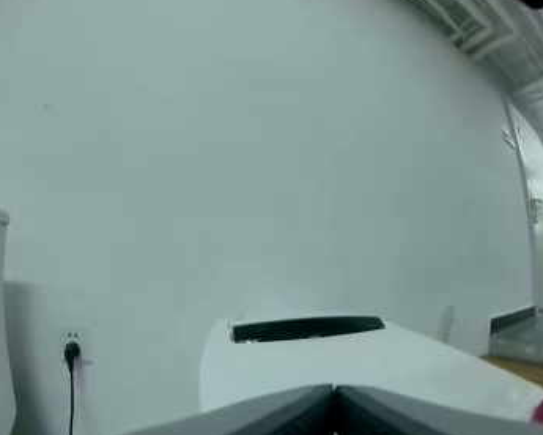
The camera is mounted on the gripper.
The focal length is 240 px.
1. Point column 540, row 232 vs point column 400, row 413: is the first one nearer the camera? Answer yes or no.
no
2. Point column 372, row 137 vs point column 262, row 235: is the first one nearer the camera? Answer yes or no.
no
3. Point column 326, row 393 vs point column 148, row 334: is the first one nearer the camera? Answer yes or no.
yes
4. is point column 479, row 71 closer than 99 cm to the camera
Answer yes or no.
no
